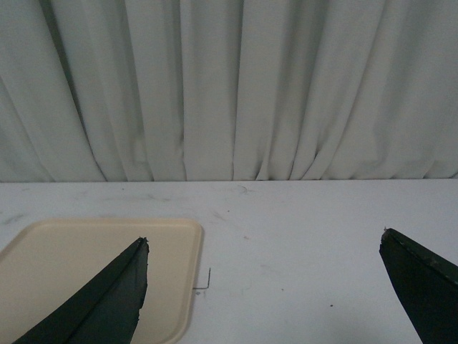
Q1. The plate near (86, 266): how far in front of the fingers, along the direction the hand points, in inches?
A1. 8.9 in

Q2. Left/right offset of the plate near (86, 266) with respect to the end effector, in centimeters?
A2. left 22.5 cm

